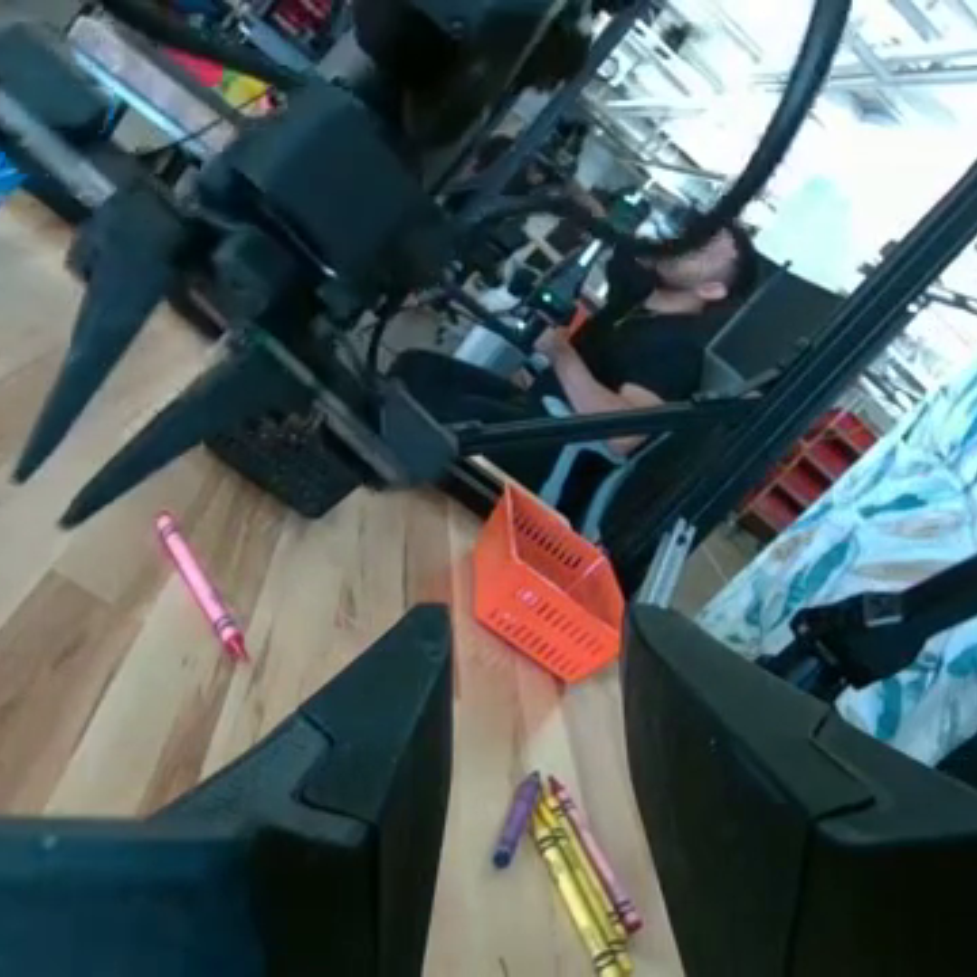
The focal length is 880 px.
the pink crayon at (204, 595) depth (from camera): 418 mm
the black basket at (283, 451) separation from fingertips: 444 mm
required lateral move for the pink crayon at (204, 595): left
